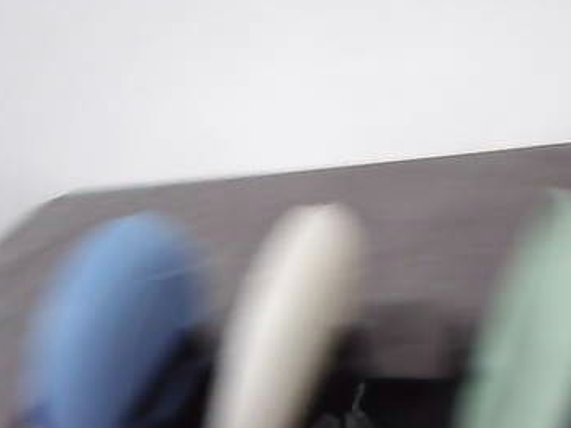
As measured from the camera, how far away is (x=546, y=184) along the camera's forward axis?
2.310ft

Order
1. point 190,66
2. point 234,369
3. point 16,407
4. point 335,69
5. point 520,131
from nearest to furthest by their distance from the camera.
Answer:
1. point 234,369
2. point 16,407
3. point 520,131
4. point 335,69
5. point 190,66

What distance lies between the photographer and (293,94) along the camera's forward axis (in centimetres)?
86.9

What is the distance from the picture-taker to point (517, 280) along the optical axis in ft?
1.562

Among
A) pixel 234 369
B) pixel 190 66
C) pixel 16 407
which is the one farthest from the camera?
pixel 190 66

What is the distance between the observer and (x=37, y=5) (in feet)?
3.072

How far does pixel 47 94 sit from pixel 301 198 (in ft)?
1.311

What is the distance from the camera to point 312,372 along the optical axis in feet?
1.504

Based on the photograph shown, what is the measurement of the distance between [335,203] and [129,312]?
0.374m

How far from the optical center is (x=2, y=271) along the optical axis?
3.224ft

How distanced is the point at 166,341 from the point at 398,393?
0.179 meters

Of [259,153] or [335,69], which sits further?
[259,153]

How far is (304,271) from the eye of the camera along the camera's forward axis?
40.4cm

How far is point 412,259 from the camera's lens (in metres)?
0.678

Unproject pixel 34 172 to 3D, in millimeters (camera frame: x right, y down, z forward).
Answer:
(-375, -60, 1137)

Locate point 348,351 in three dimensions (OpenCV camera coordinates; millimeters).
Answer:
(46, 102, 530)

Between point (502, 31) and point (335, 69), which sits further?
point (335, 69)

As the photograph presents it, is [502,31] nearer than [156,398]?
No

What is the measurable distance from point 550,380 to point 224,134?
0.688 meters

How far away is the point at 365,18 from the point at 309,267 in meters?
0.444

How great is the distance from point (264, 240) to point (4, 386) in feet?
0.990

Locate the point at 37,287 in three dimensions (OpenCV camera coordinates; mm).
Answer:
(-300, 90, 908)

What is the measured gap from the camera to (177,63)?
0.909 meters
